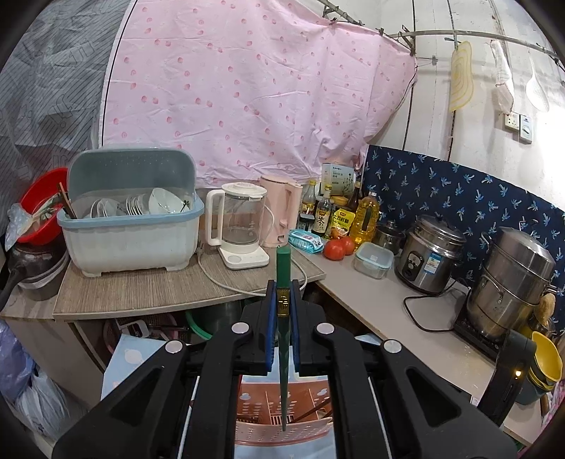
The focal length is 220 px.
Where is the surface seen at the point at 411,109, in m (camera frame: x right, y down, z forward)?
(0.733, -0.685, 0.939)

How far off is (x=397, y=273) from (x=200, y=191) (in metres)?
0.829

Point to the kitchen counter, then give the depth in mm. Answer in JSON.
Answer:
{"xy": [388, 300], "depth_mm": 629}

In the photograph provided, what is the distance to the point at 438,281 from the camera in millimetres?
642

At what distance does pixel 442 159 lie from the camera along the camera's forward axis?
77.2 centimetres

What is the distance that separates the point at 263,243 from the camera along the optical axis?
771 mm

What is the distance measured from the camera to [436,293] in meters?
0.668

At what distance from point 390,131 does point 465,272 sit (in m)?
0.881

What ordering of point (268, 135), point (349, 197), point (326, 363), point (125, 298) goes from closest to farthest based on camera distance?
point (326, 363)
point (125, 298)
point (268, 135)
point (349, 197)

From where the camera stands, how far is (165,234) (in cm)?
46.0

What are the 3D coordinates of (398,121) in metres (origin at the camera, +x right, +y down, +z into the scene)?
(0.673, -0.631, 1.025)

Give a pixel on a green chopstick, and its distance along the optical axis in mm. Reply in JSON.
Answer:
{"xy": [283, 272], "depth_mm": 111}

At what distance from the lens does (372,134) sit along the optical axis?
3.494 ft

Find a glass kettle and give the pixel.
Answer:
[240,226]

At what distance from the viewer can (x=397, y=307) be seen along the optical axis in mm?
597

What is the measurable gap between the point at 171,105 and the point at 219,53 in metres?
0.244

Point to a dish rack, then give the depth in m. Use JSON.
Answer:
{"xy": [131, 226], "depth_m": 0.399}

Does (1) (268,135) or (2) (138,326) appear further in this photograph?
(1) (268,135)

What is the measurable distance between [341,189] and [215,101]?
30.80 inches

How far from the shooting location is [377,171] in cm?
111.0

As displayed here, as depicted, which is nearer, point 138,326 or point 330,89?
point 138,326
